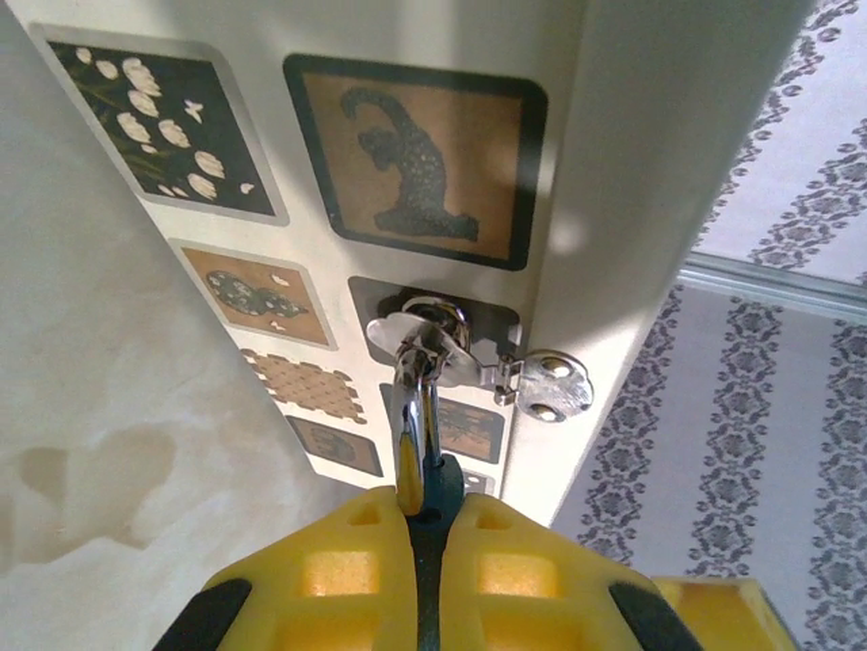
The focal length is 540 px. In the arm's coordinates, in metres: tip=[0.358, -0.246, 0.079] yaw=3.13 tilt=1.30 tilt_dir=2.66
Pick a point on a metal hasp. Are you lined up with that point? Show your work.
Metal hasp: at (539, 381)
Going straight down, the gripper lands at: (126, 425)
Gap right in the image ~ 0.021 m
Gap up in the image ~ 0.020 m
Image right, in the arm's axes = (cos(yaw), sin(yaw)) = (cos(3.13), sin(3.13)) = (-1.000, 0.012)
Image up, in the arm's axes = (-sin(yaw), cos(yaw)) = (-0.012, -1.000)
Move = gap right * image right + gap up * image up = 0.021 * (-1.000, 0.012) + 0.020 * (-0.012, -1.000) = (-0.021, -0.020) m
Goal = tip + move = (0.358, -0.246) + (-0.021, -0.020) = (0.337, -0.266) m
Length of the move = sqrt((-0.021)**2 + (-0.020)**2) = 0.029 m
Lined up (within 0.02 m)? 0.029 >= 0.02, so no
